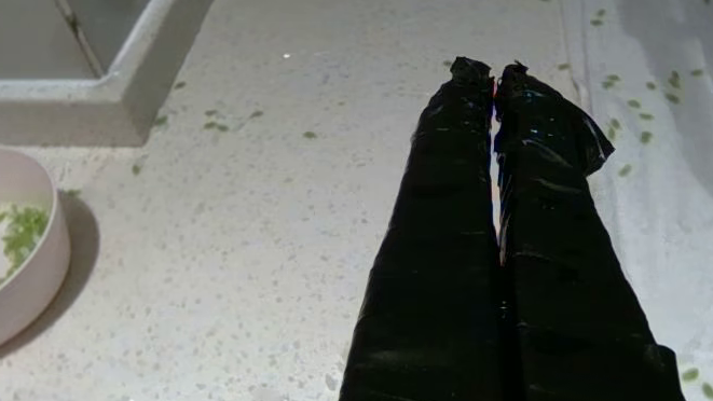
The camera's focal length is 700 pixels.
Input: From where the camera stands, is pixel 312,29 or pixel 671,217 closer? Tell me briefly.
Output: The nearer one is pixel 671,217.
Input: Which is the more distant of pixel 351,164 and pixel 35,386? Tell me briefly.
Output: Looks like pixel 351,164.
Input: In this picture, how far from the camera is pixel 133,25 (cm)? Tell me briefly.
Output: Pixel 133,25 sits about 46.7 centimetres away.
